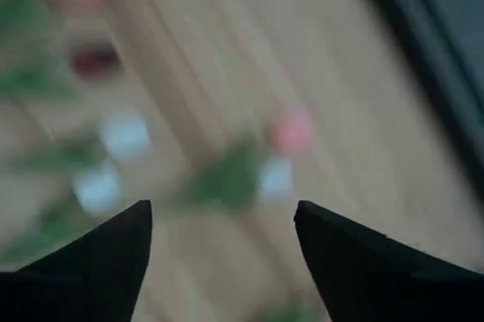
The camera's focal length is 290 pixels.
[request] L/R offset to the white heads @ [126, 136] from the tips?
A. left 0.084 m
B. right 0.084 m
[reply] A
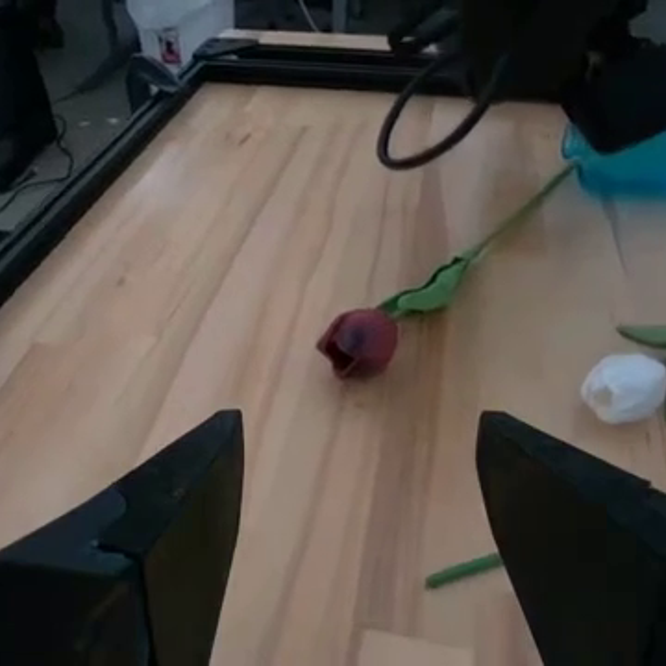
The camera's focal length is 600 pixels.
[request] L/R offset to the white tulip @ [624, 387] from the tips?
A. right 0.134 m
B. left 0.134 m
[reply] A
